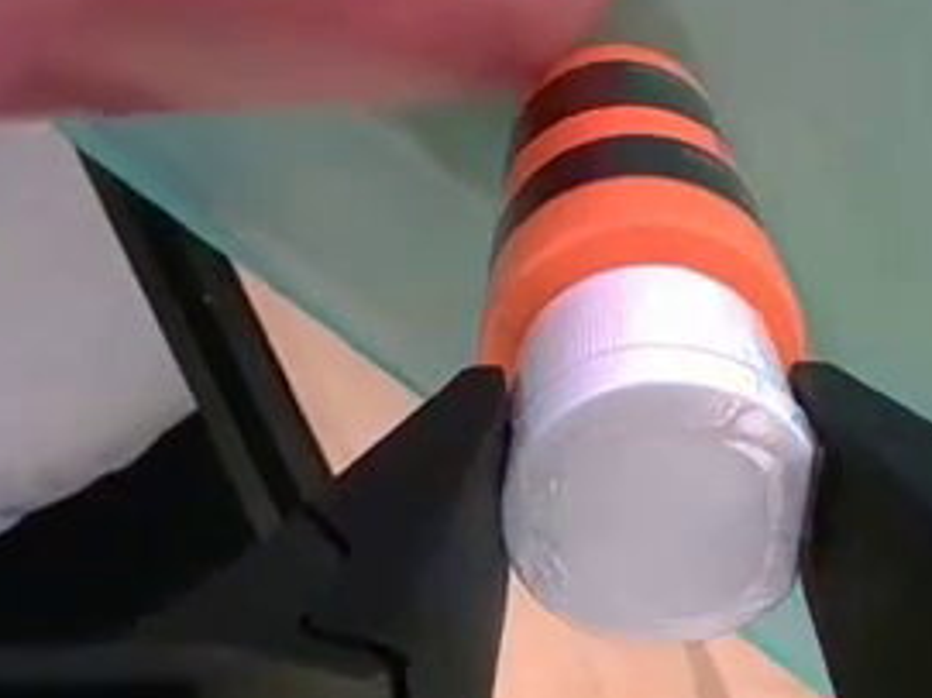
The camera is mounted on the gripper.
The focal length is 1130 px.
Determine the physical width of the white cap seen at <658, 431>.
a) 47 mm
b) 94 mm
c) 24 mm
c
